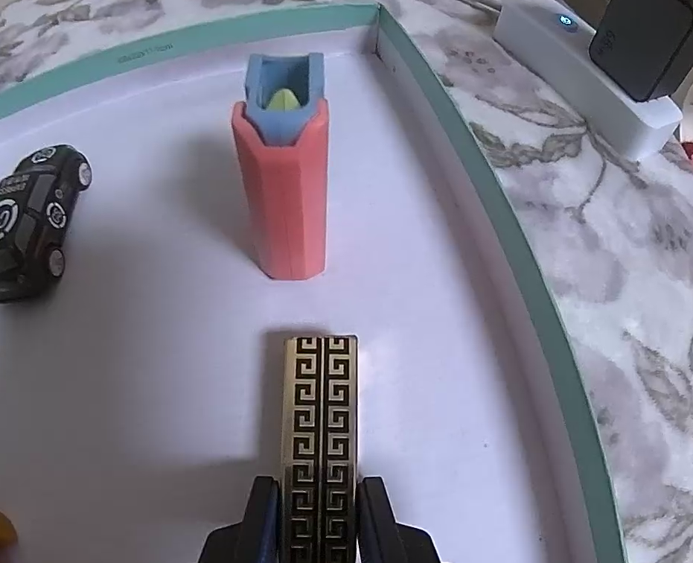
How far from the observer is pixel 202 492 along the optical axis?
12.0cm

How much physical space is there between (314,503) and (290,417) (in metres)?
0.024

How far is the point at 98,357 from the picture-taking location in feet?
0.453

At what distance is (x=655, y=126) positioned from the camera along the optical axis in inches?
7.38

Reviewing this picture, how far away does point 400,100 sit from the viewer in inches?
7.94

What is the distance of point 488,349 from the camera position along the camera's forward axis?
14.8 centimetres

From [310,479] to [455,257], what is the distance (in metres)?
0.094

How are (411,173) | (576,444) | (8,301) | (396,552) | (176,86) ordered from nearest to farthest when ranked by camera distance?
(396,552), (576,444), (8,301), (411,173), (176,86)

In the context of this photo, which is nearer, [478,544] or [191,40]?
[478,544]

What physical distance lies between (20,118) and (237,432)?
199 mm

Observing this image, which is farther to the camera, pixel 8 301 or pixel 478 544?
pixel 8 301

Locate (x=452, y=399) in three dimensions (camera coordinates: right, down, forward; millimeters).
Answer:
(34, 36, 139)

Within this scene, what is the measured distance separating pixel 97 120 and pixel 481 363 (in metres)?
0.203

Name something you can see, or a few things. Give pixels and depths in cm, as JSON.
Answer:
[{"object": "car", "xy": [29, 222], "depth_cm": 13.6}, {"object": "coral case", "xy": [286, 188], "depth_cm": 10.7}, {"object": "power strip", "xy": [578, 47], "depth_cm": 20.7}, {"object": "patterned bar", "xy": [319, 412], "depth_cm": 11.8}]

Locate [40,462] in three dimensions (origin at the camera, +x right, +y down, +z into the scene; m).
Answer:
(-0.102, 0.056, 0.119)

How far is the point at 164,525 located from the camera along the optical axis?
115mm

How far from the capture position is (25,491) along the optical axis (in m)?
0.114

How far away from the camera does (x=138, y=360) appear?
0.454ft
